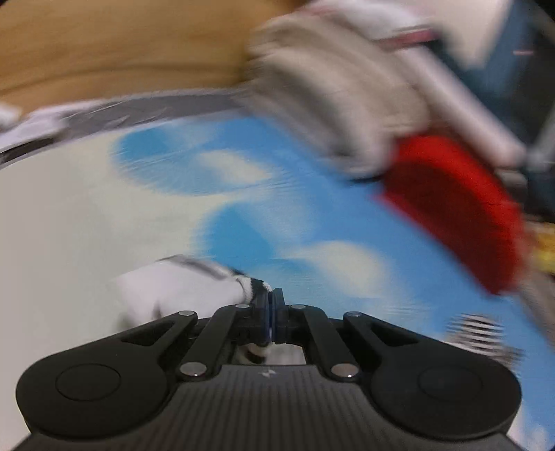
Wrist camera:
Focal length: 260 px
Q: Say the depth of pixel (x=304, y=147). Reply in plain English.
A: The depth of pixel (x=304, y=147) is 0.700 m.
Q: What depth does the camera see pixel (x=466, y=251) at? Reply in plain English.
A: In this image, the depth of pixel (x=466, y=251) is roughly 0.599 m.
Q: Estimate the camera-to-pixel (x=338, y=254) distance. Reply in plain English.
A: The z-distance from the camera to pixel (x=338, y=254) is 0.424 m.
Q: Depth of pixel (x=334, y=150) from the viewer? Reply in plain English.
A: Pixel (x=334, y=150) has a depth from the camera of 0.683 m.
